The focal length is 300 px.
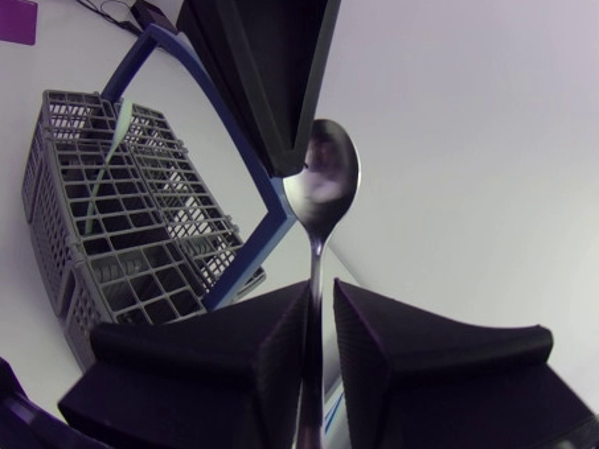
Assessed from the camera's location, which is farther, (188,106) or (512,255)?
(188,106)

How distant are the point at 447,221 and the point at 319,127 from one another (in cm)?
58.4

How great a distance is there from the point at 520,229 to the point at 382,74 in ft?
1.557

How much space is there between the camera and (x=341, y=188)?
0.368 feet

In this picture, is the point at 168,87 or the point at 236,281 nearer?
the point at 236,281

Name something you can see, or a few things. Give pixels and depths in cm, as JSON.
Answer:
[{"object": "metal spoon", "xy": [321, 184], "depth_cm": 11.3}]

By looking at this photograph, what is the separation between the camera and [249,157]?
0.156 metres

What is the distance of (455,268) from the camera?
1.995 feet

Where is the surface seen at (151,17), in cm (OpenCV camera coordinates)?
(-50.0, -65.2, 71.5)

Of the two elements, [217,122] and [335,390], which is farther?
[217,122]

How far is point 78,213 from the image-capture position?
150 millimetres

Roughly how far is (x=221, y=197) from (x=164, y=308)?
37.5 centimetres

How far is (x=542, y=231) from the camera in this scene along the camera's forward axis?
1.674 ft

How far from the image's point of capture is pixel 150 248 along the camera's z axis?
177mm

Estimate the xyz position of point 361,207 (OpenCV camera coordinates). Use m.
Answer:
(0.142, -0.038, 0.679)

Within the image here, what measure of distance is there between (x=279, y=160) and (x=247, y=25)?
48 millimetres

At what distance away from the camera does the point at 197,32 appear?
0.289ft

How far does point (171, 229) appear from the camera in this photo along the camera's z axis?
0.666 feet
